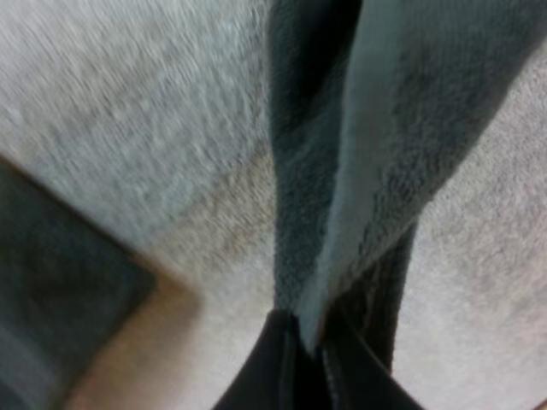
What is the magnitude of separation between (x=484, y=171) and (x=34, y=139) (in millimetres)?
231

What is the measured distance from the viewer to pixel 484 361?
0.950 ft

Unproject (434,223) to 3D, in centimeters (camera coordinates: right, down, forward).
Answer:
(8.0, 0.5, 27.5)

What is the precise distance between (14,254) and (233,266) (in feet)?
0.370

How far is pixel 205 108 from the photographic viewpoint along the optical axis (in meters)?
0.264

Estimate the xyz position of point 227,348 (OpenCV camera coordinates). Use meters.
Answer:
(-0.031, 0.075, 0.292)

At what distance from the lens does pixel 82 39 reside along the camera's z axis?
10.11 inches

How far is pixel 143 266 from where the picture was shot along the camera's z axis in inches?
10.92

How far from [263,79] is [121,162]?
0.303 ft

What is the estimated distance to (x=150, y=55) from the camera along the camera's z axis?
0.849 ft

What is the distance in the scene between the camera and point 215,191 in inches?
10.78

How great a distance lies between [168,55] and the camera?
25.9 centimetres

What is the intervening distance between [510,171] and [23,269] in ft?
0.841

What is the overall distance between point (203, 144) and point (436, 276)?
14.2 cm

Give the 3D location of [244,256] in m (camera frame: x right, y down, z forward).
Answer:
(-0.021, 0.023, 0.281)

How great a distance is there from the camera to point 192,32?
25.6 centimetres

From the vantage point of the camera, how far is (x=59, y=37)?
25.6 centimetres

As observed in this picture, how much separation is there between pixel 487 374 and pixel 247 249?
150 millimetres
